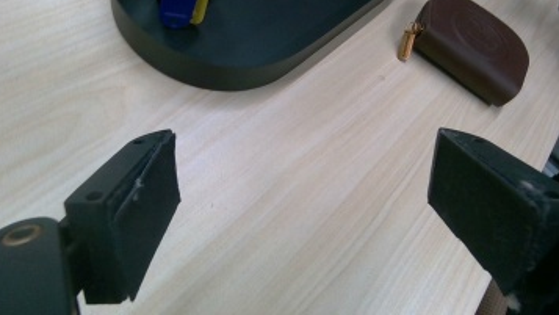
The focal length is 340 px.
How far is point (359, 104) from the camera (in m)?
0.26
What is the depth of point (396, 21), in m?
0.32
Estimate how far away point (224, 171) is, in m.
0.21
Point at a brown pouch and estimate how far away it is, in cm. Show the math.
Position in the image: (462, 38)
Edges: (417, 20), (525, 75)
Apparent size = sqrt((525 - 417)**2 + (75 - 20)**2) = 121 px
Physical size ~ 10.5 cm
Distance from the camera = focal length * physical size / apparent size = 340 * 10.5 / 121 = 29.5 cm
